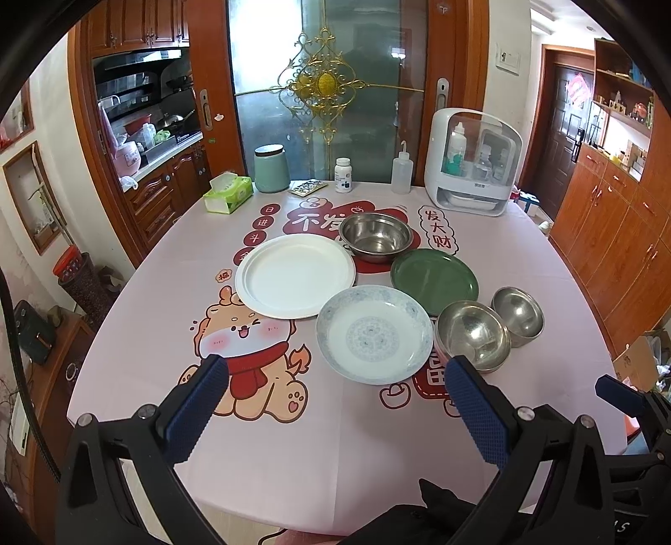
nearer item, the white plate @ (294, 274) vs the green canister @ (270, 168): the white plate
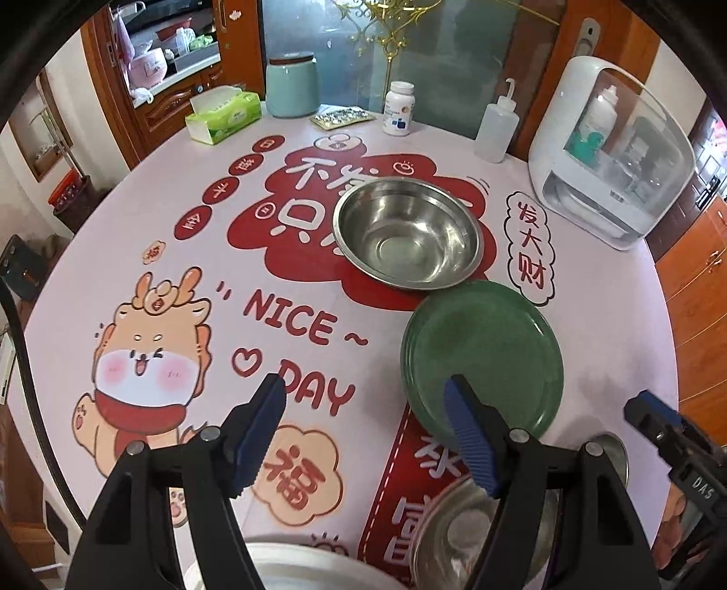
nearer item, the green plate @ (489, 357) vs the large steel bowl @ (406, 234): the green plate
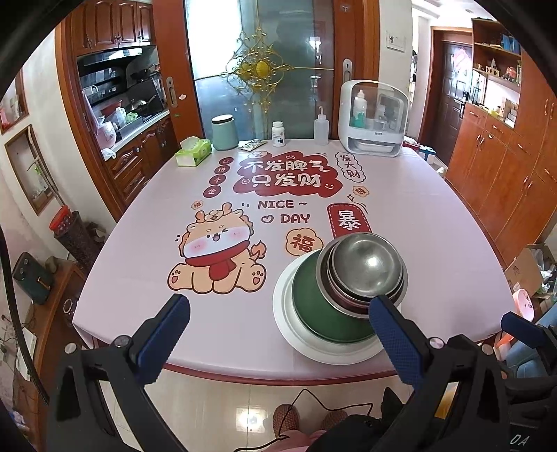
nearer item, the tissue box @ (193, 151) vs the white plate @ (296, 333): the white plate
